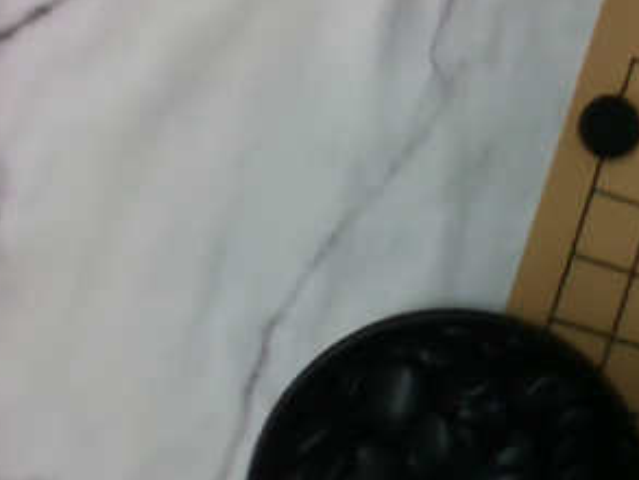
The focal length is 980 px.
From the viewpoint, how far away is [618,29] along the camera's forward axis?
12.82 inches

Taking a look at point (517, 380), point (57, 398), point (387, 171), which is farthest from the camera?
point (57, 398)

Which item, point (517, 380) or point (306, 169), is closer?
point (517, 380)

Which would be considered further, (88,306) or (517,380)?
(88,306)

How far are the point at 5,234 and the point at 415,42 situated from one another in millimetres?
157

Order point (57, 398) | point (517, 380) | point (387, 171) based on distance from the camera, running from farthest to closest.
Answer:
1. point (57, 398)
2. point (387, 171)
3. point (517, 380)

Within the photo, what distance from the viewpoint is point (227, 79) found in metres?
0.350

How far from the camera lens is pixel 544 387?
297 millimetres

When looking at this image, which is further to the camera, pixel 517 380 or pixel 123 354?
pixel 123 354

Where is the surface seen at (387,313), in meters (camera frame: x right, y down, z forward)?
(0.023, 0.026, 0.345)

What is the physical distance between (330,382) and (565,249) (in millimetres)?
95

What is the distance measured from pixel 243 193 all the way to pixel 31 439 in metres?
0.115

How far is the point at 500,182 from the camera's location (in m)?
0.336

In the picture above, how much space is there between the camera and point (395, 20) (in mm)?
338

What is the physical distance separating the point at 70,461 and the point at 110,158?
10.7 cm

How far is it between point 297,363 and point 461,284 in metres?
0.064

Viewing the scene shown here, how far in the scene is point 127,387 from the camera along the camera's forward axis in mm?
362

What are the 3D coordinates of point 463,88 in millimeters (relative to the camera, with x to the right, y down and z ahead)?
(49, -52, 336)

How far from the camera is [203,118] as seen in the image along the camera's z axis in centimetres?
35.2

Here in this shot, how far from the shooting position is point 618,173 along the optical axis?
329 mm

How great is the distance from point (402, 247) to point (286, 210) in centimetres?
4.2

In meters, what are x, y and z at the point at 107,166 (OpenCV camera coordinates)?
(-0.072, -0.025, 0.359)

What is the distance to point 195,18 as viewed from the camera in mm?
351
